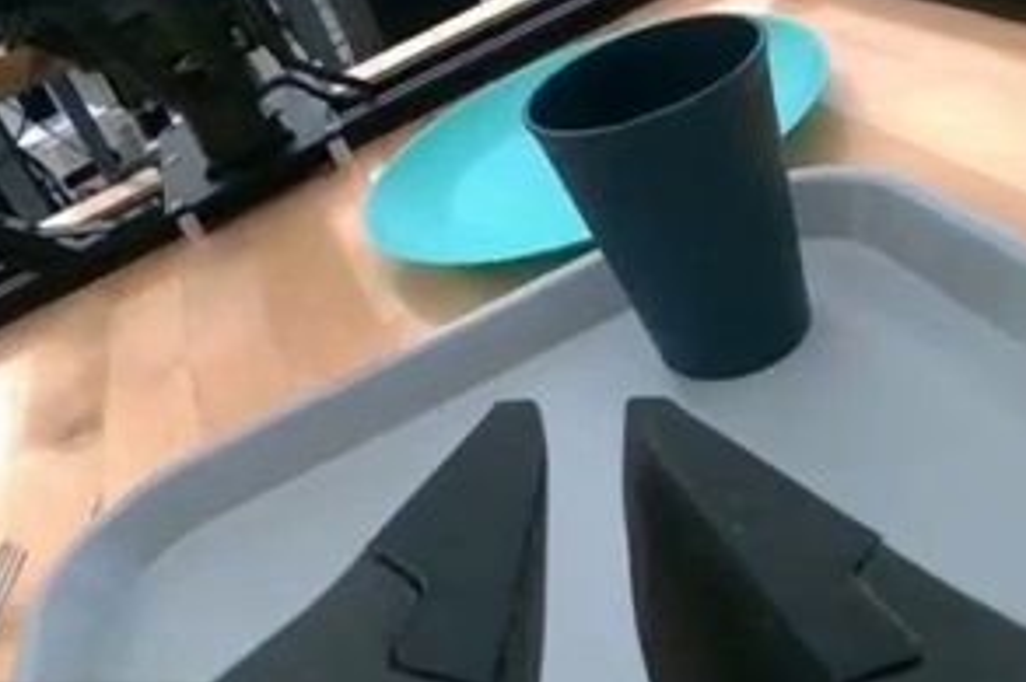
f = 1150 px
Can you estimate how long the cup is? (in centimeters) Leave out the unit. 12.3
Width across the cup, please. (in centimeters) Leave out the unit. 6.4
